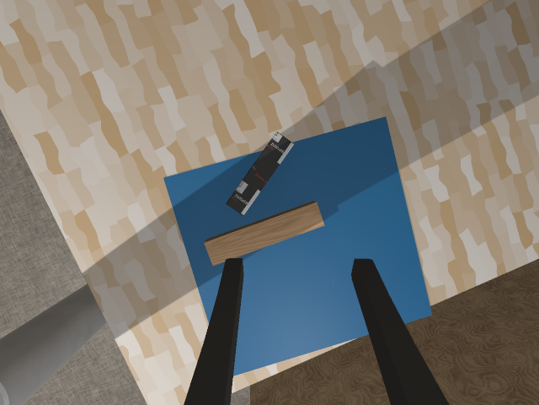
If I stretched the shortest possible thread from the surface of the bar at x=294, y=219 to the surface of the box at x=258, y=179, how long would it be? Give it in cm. 2
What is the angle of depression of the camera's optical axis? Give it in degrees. 84
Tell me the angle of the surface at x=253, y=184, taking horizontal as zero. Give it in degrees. 0
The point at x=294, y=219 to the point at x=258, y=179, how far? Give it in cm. 11
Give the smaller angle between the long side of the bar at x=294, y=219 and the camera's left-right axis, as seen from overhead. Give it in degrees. 19
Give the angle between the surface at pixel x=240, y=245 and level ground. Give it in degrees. 0
